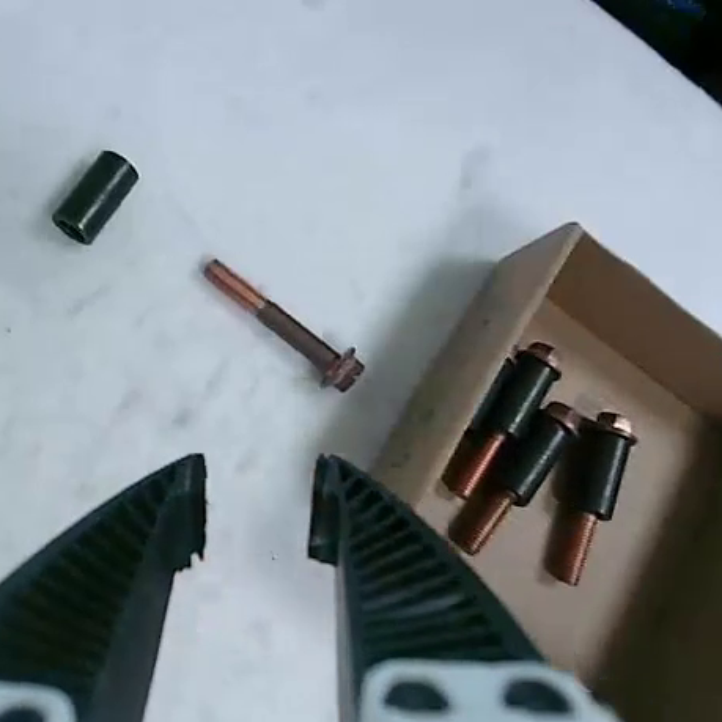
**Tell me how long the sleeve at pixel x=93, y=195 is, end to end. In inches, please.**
1.5 in

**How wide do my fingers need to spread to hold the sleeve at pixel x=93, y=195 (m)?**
0.017 m

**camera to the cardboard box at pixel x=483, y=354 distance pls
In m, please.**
0.265 m

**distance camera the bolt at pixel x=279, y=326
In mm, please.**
284 mm

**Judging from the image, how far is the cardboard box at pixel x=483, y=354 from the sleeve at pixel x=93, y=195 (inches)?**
6.2 in

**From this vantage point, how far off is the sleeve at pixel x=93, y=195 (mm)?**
269 mm

